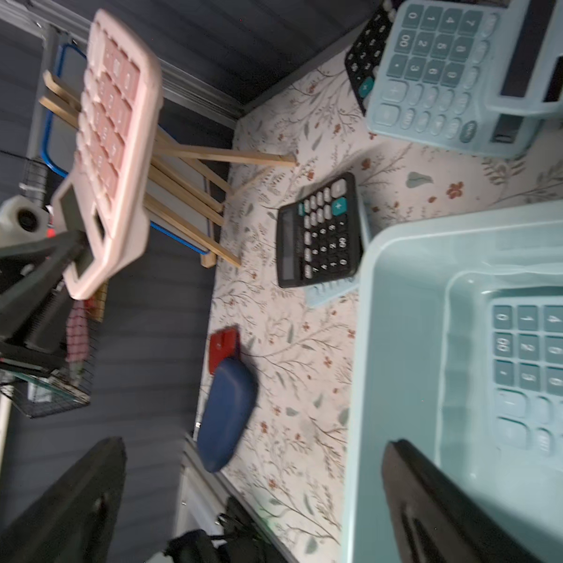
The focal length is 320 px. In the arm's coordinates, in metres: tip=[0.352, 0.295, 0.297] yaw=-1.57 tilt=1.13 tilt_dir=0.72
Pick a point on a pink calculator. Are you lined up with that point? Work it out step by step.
Pink calculator: at (96, 202)
Where the gripper would land if lowered vertically: (258, 456)
Offset right in the image: about -0.124 m
Offset up in the image: about 0.122 m
Image right, in the arm's axes = (cos(yaw), sin(yaw)) = (cos(-1.57), sin(-1.57)) = (0.001, -1.000)
Image up, in the arm's axes = (-sin(yaw), cos(yaw)) = (1.000, 0.001)
Move = offset right * image right + offset up * image up = -0.124 * (0.001, -1.000) + 0.122 * (1.000, 0.001) = (0.122, 0.124) m
Goal = tip + move = (0.352, 0.295) + (0.122, 0.124) = (0.474, 0.419) m
Length of the move = sqrt(0.122^2 + 0.124^2) = 0.174 m
Lined up (within 0.02 m)? 0.174 >= 0.02, so no
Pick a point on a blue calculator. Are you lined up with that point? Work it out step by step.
Blue calculator: at (428, 96)
Where the gripper would land if lowered vertically: (258, 456)
Offset right in the image: about -0.022 m (as if seen from straight overhead; perspective puts the point's pixel right of the landing spot)
Offset up in the image: about 0.266 m
Image right, in the arm's axes = (cos(yaw), sin(yaw)) = (cos(-1.57), sin(-1.57)) = (0.001, -1.000)
Image up, in the arm's axes = (-sin(yaw), cos(yaw)) = (1.000, 0.001)
Move = offset right * image right + offset up * image up = -0.022 * (0.001, -1.000) + 0.266 * (1.000, 0.001) = (0.266, 0.022) m
Goal = tip + move = (0.352, 0.295) + (0.266, 0.022) = (0.618, 0.317) m
Length of the move = sqrt(0.266^2 + 0.022^2) = 0.267 m
Lined up (within 0.02 m)? 0.267 >= 0.02, so no
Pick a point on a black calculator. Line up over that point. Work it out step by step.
Black calculator: at (318, 224)
Where the gripper would land if lowered vertically: (258, 456)
Offset right in the image: about -0.180 m (as if seen from straight overhead; perspective puts the point's pixel right of the landing spot)
Offset up in the image: about 0.202 m
Image right, in the arm's axes = (cos(yaw), sin(yaw)) = (cos(-1.57), sin(-1.57)) = (0.001, -1.000)
Image up, in the arm's axes = (-sin(yaw), cos(yaw)) = (1.000, 0.001)
Move = offset right * image right + offset up * image up = -0.180 * (0.001, -1.000) + 0.202 * (1.000, 0.001) = (0.202, 0.180) m
Goal = tip + move = (0.352, 0.295) + (0.202, 0.180) = (0.554, 0.475) m
Length of the move = sqrt(0.202^2 + 0.180^2) = 0.271 m
Lined up before the move (within 0.02 m)? 0.271 >= 0.02, so no
